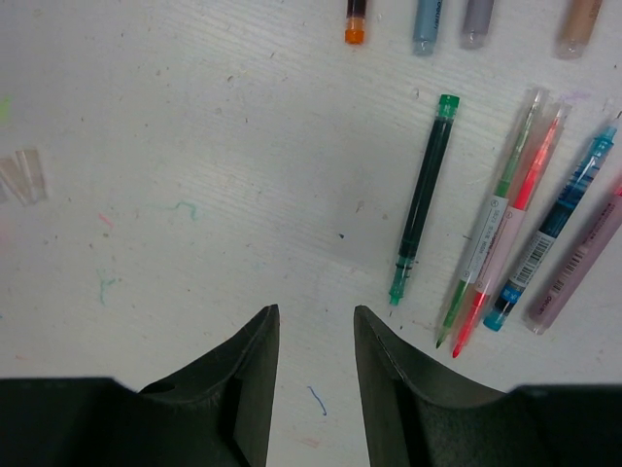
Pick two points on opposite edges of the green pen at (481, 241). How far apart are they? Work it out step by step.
Real size ~ 14.4 cm
Edges: (441, 344), (541, 88)
Size in the image = sqrt((541 - 441)**2 + (344 - 88)**2) = 275 px
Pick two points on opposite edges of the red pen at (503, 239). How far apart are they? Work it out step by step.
Real size ~ 14.4 cm
Edges: (454, 357), (562, 103)
Size in the image = sqrt((562 - 454)**2 + (357 - 103)**2) = 276 px
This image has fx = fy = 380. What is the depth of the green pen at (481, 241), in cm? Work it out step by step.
Depth = focal length * real size / size in the image = 380 * 14.4 / 275 = 19.9 cm
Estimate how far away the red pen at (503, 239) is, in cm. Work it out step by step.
Depth = focal length * real size / size in the image = 380 * 14.4 / 276 = 19.8 cm
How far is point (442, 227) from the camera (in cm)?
20.8
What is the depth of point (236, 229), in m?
0.233
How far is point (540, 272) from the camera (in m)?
0.204
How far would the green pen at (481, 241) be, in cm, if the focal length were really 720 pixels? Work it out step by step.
Depth = focal length * real size / size in the image = 720 * 14.4 / 275 = 37.7 cm
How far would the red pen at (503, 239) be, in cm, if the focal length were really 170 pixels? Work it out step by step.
Depth = focal length * real size / size in the image = 170 * 14.4 / 276 = 8.9 cm
